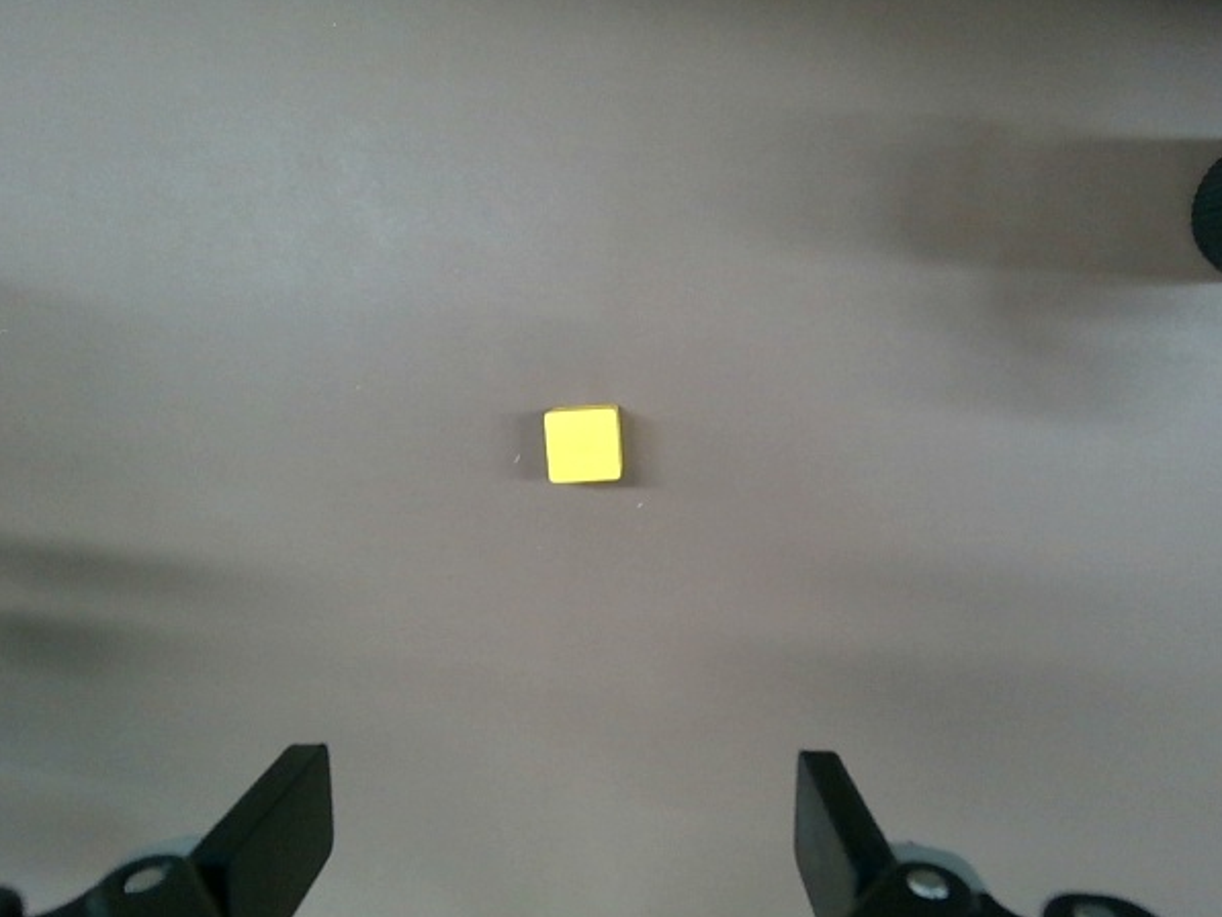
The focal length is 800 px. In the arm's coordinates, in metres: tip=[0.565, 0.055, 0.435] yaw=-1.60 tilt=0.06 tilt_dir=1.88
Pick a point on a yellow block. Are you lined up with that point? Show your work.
Yellow block: pixel (584, 437)
Going straight down, the gripper lands at: (634, 483)
Gap right in the picture ≈ -0.032 m
Gap up in the picture ≈ 0.039 m
Picture right, in the arm's axes = (cos(yaw), sin(yaw)) = (cos(-1.60), sin(-1.60)) = (-0.029, -1.000)
Picture up, in the arm's axes = (-sin(yaw), cos(yaw)) = (1.000, -0.029)
Move = gap right × picture right + gap up × picture up = -0.032 × (-0.029, -1.000) + 0.039 × (1.000, -0.029) = (0.040, 0.031) m
Goal = tip + move = (0.565, 0.055) + (0.040, 0.031) = (0.605, 0.086) m
Length of the move = √(0.040² + 0.031²) = 0.051 m
Lined up (within 0.02 m)? 0.051 ≥ 0.02, so no
